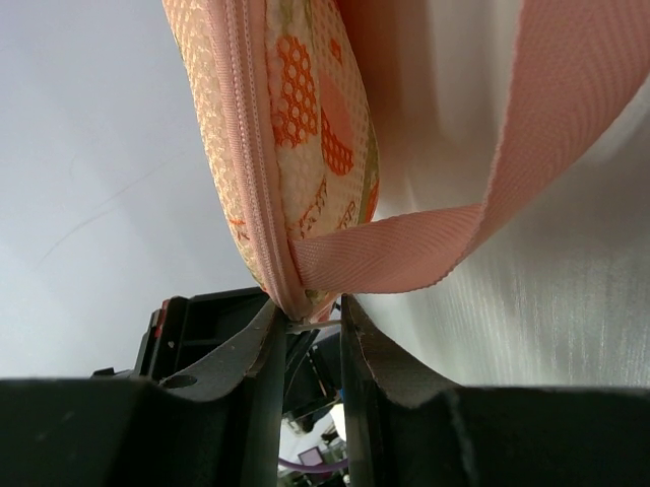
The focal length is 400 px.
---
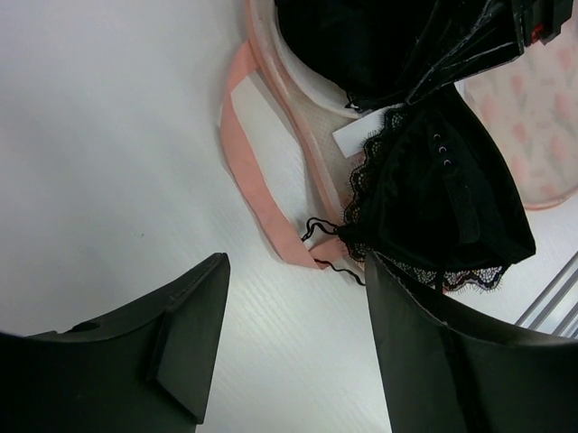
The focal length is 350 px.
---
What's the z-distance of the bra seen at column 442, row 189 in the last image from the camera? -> Approx. 27.5 cm
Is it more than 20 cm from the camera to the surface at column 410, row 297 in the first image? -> Yes
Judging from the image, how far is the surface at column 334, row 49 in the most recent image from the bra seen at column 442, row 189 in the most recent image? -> Approx. 13.6 cm
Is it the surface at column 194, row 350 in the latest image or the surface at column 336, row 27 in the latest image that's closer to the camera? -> The surface at column 194, row 350 in the latest image
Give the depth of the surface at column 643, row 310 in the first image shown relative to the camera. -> Approx. 7.4 cm
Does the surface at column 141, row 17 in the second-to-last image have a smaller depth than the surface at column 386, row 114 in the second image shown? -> No
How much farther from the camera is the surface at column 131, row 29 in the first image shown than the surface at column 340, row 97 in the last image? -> 24.9 cm
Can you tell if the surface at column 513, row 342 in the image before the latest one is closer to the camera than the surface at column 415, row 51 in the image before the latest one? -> No
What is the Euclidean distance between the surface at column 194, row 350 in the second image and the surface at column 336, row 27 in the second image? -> Approx. 24.5 cm
